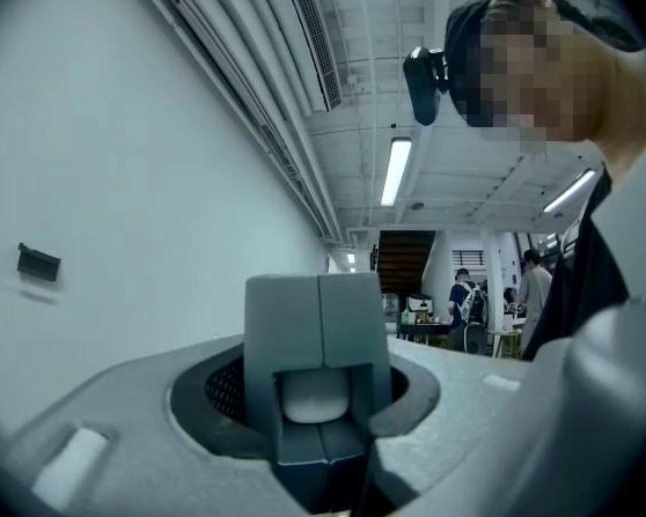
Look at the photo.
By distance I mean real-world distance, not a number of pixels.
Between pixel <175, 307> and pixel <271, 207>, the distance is 1391 millimeters.
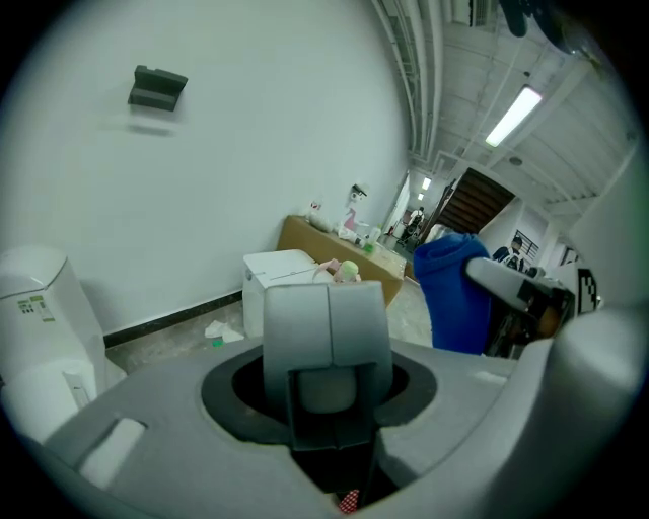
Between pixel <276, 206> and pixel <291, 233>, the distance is 202 millimeters.
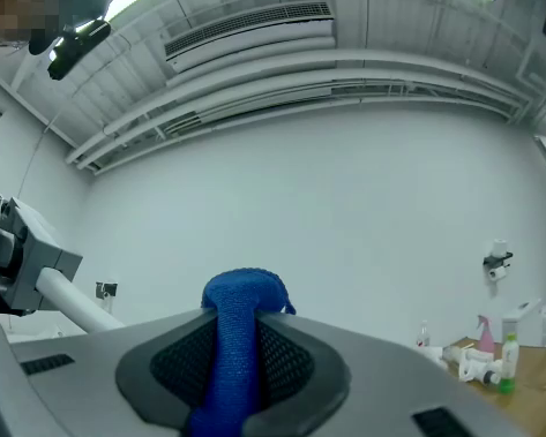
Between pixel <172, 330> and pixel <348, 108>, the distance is 1910 millimeters.
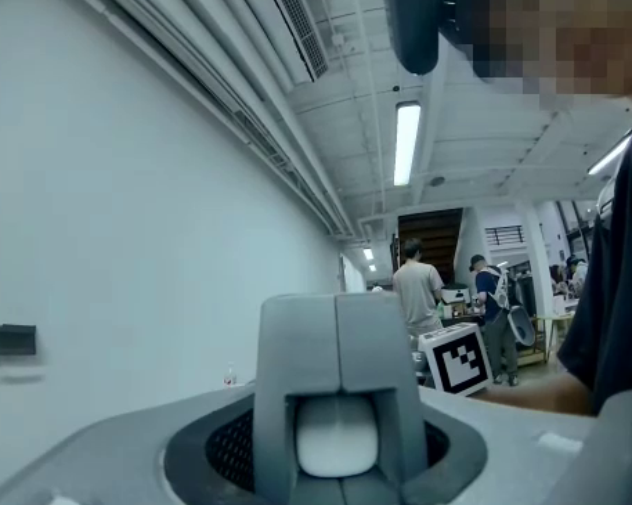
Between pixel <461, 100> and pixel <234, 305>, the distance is 2668 millimeters.
